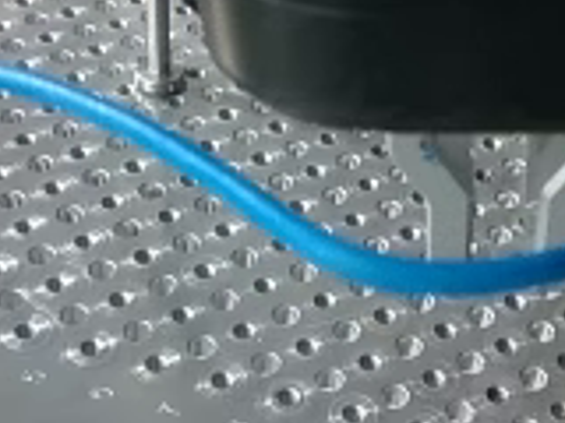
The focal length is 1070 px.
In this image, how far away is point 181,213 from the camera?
0.374m

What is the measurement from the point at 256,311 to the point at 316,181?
0.218 ft

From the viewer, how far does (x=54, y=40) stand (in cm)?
44.1

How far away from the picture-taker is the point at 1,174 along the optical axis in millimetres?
385

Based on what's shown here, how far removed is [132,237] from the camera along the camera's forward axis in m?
0.363

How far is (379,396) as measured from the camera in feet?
1.047

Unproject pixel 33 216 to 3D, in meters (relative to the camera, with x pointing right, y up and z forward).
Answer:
(-0.081, -0.002, 0.368)

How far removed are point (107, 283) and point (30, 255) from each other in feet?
0.092

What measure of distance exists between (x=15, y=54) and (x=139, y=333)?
148mm

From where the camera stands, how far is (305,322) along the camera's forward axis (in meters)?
0.338

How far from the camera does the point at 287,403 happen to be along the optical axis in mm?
317

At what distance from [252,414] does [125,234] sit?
0.086 metres

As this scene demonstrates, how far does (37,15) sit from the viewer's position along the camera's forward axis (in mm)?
453

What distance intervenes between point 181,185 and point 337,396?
0.342ft

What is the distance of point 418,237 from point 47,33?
0.580ft

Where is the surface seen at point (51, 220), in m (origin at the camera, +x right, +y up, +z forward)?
(-0.075, -0.003, 0.366)

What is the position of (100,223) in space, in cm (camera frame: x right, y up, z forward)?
(-6.0, -0.4, 36.6)

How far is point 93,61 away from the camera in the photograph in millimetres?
432
